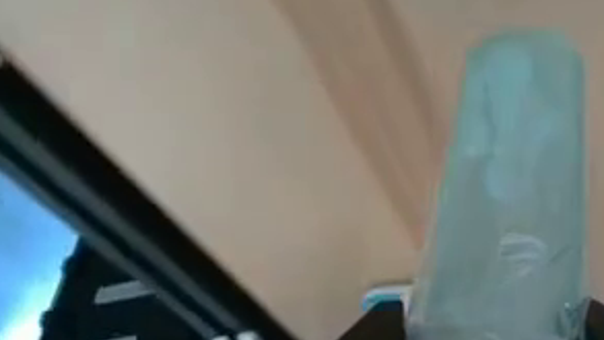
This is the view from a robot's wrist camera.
Q: Estimate how far from the lens the pale green bottle at x=495, y=221 is.
A: About 9.7 cm
Q: Camera-to-point x=592, y=235 range?
A: About 20.2 cm
Q: Tell me the distance from the viewpoint to point x=231, y=184.
A: About 20.8 cm
Q: Tell me the distance between point x=592, y=235 and the pale green bottle at x=495, y=221.
A: About 12.4 cm
Q: Estimate how far from the lens point x=44, y=81 is.
A: About 18.7 cm
Q: what depth is point x=15, y=122 at
A: About 19.5 cm
